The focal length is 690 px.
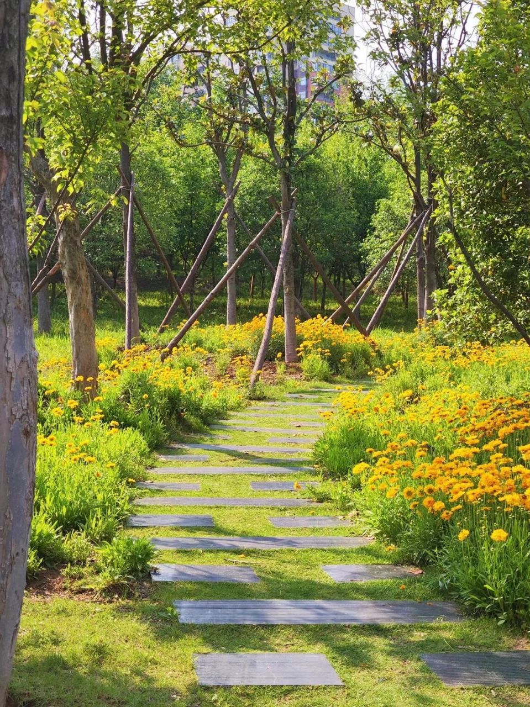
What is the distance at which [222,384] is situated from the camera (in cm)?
985

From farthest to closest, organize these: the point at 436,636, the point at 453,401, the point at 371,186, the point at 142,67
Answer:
the point at 371,186 → the point at 142,67 → the point at 453,401 → the point at 436,636

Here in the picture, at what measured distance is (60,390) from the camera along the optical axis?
816 cm

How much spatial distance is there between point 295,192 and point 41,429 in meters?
7.55

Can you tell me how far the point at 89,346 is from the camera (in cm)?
870

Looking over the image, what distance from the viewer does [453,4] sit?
11.4 metres

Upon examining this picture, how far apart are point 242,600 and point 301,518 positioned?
1.61 m

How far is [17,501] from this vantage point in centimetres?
248

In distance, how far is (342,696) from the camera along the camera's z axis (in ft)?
9.89

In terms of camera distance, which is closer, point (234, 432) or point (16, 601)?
point (16, 601)

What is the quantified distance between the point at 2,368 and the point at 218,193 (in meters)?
30.7

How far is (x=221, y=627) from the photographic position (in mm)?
3619

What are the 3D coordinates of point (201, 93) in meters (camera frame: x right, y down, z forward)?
(-2.11, -8.63, 22.98)

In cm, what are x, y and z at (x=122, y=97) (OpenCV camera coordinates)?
(-141, -254, 688)

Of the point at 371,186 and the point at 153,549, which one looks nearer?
the point at 153,549

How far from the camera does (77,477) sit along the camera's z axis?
5.13 meters

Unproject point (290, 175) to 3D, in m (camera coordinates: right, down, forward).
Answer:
(0.48, -3.38, 13.14)

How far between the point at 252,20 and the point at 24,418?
10.8 meters

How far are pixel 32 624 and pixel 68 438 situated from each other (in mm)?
2818

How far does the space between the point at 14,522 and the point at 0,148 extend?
4.28 feet

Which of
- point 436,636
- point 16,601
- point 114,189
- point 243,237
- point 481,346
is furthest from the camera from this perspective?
point 243,237

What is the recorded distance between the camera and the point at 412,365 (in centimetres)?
1047

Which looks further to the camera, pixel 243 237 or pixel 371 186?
pixel 371 186
